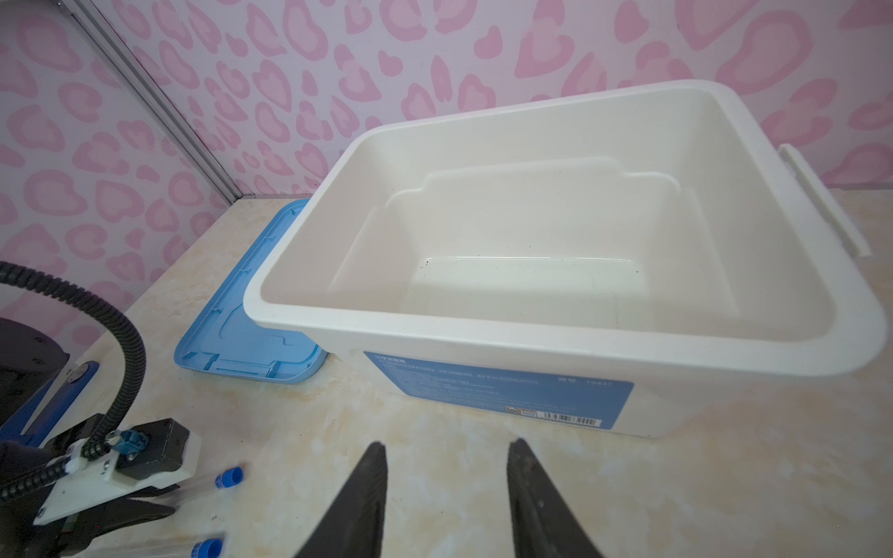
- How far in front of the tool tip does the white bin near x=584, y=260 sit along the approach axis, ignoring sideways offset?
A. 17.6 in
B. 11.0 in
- B
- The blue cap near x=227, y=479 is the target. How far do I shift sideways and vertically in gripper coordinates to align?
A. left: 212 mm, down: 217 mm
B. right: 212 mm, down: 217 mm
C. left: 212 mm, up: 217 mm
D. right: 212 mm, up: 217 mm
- A
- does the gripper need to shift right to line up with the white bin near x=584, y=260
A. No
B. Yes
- B
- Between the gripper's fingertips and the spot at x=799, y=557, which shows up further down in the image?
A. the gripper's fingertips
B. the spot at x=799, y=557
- B
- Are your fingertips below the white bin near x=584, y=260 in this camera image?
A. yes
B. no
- A
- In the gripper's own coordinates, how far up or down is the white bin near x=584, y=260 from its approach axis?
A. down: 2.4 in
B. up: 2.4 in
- A
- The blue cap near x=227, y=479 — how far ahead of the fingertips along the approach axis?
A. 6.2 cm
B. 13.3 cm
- B
